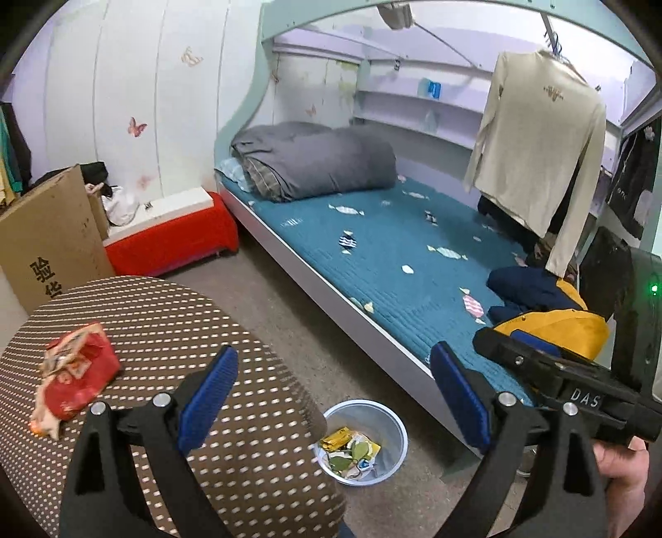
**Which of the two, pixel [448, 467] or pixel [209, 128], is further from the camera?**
pixel [209, 128]

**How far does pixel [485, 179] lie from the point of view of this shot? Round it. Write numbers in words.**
sixty-eight centimetres

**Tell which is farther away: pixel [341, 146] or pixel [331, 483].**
pixel [341, 146]

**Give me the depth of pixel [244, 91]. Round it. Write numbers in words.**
one hundred twenty-two centimetres

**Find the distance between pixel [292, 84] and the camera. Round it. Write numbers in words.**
one hundred thirty-eight centimetres

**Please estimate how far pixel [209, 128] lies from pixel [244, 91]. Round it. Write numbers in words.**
thirty-three centimetres

